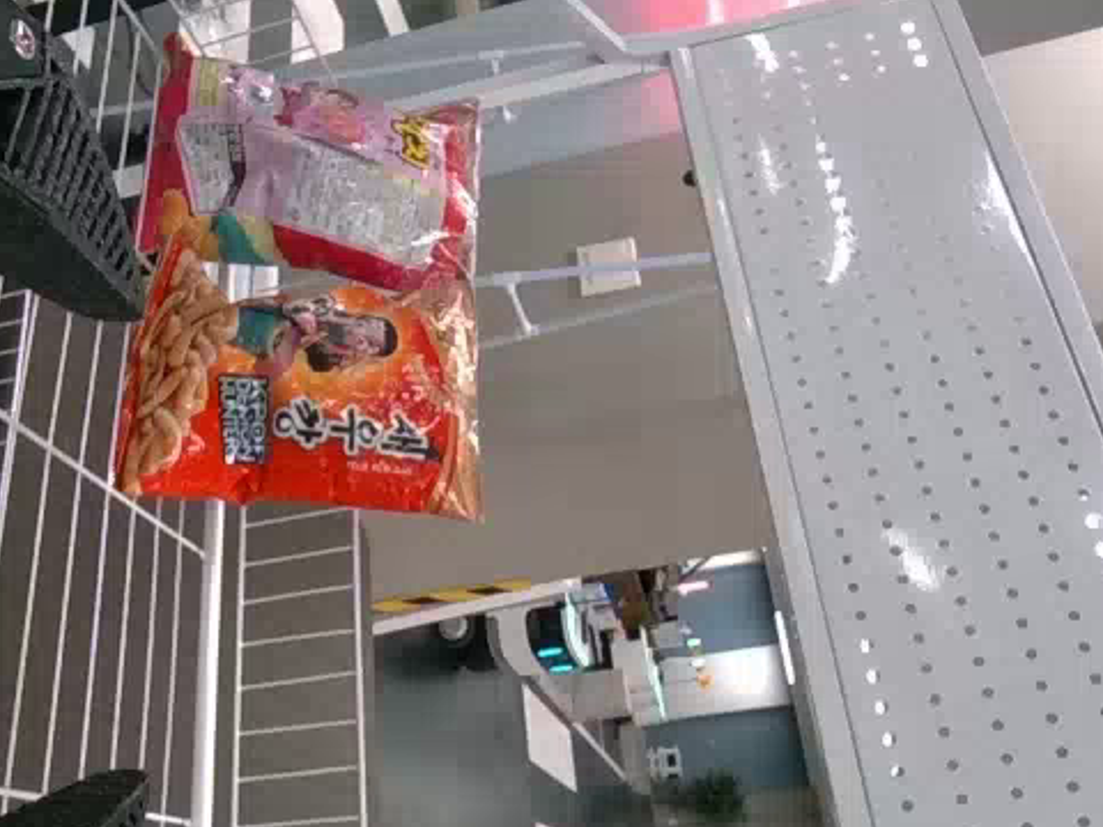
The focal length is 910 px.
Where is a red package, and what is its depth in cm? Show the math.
Pixel: (318, 178)
Edges: (155, 143), (477, 194)
Apparent span = sqrt((477 - 155)^2 + (194 - 143)^2) = 326 px
True span ≈ 20.7 cm
Distance = focal length * true span / apparent span = 910 * 20.7 / 326 = 57.8 cm
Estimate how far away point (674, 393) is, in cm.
169.0
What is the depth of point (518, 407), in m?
1.767
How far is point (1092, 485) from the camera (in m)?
0.471
